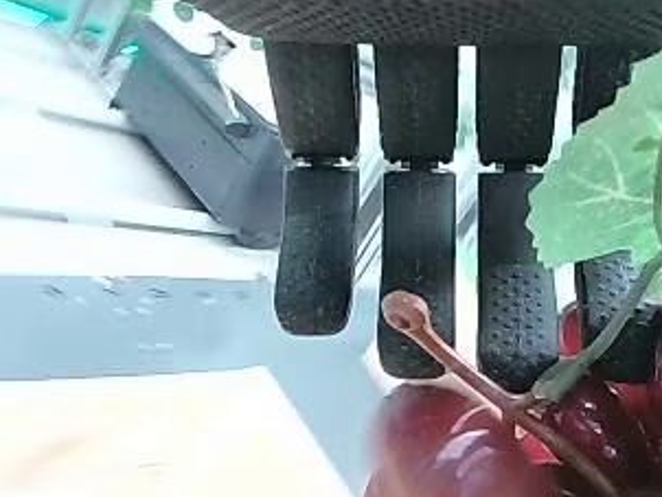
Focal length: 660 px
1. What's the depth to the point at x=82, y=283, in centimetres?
62.8 cm
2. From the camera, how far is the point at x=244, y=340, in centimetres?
65.6 cm
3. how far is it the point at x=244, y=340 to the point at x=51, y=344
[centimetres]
17.7 cm
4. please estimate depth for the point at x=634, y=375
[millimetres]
93 mm
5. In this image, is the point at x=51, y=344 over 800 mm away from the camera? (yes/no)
no
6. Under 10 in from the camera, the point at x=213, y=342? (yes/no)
no
